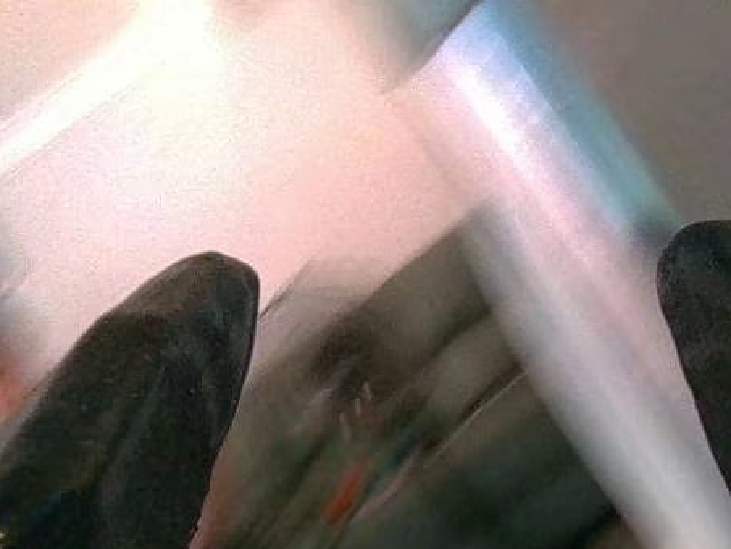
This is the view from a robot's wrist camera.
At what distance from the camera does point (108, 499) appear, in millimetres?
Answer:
~60 mm
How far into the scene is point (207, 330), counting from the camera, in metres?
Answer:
~0.081 m
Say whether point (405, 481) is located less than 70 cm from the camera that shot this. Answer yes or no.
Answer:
No
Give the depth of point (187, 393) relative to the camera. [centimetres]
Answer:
~7.4 cm
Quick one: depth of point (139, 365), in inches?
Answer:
~2.7 in
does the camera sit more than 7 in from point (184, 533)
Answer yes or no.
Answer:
No
